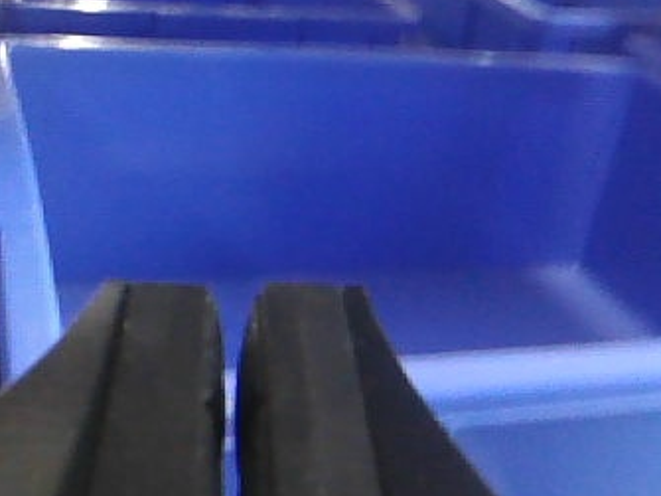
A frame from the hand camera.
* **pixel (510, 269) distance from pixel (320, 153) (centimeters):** 18
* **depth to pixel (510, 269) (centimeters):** 75
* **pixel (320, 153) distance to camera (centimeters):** 66
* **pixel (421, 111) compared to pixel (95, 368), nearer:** pixel (95, 368)
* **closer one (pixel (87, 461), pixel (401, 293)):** pixel (87, 461)
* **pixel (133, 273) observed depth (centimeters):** 65
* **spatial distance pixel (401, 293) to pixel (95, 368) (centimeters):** 61
